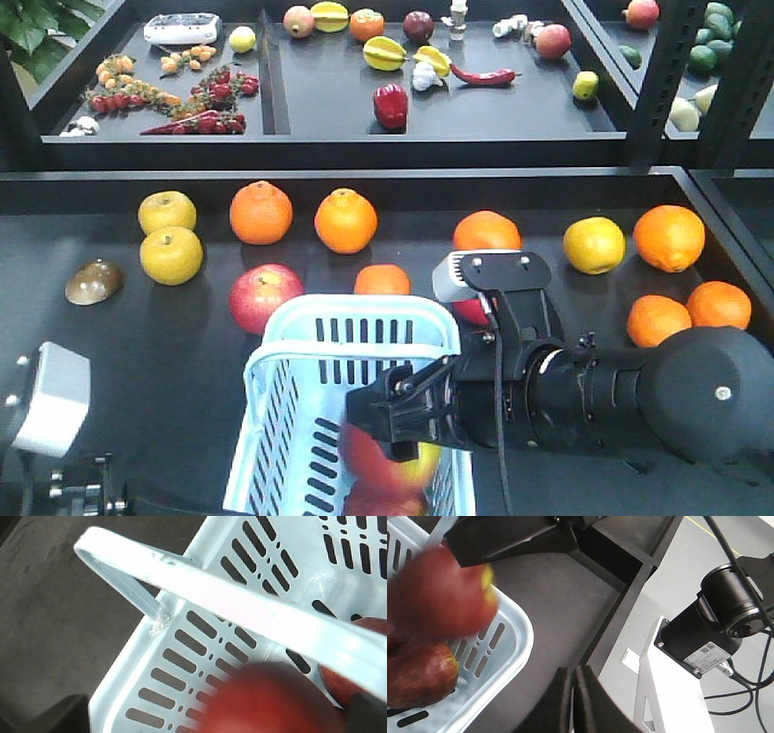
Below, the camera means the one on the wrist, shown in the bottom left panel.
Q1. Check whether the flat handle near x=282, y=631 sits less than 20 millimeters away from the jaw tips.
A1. No.

